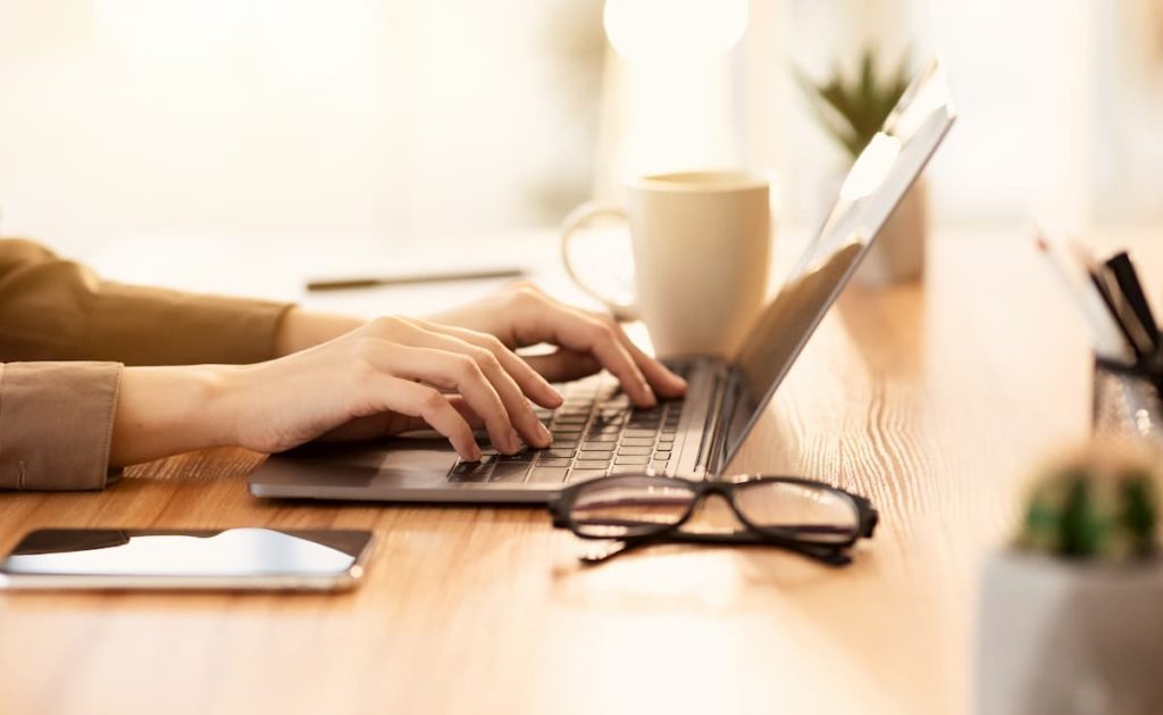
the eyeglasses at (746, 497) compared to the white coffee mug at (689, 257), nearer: The eyeglasses
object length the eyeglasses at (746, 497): 0.13 m
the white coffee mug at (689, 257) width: 0.11 m
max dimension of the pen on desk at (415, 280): 0.14 m
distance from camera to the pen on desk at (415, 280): 1.46 m
